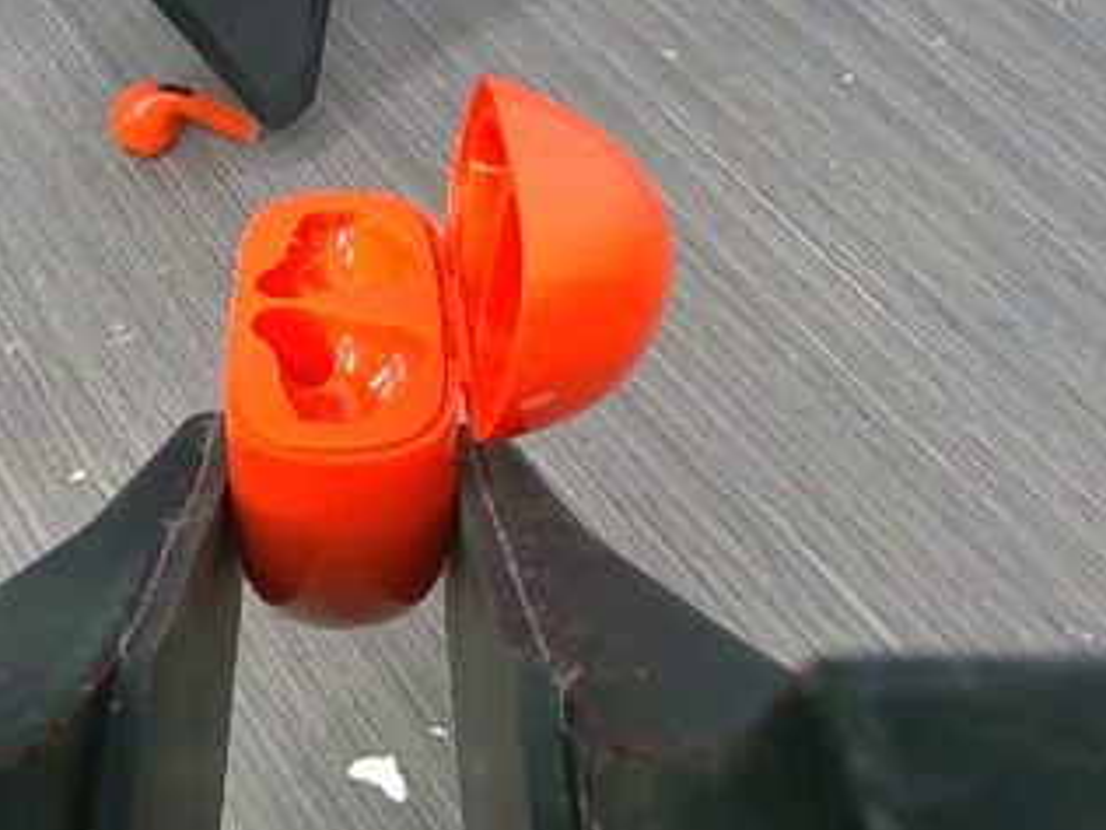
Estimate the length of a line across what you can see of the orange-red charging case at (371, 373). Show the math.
Actual size ≈ 4.8 cm
Edge pixels: (239, 517), (597, 128)
Size in pixels = √((597 - 239)² + (517 - 128)²) = 529 px
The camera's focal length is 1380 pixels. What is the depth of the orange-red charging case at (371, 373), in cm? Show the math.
Distance from the camera = focal length × actual size / size in pixels = 1380 × 4.8 / 529 = 12.5 cm
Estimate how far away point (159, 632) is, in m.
0.089
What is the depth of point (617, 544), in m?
0.259
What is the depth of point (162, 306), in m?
0.291
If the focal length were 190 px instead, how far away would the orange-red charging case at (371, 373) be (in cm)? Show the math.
Distance from the camera = focal length × actual size / size in pixels = 190 × 4.8 / 529 = 1.7 cm
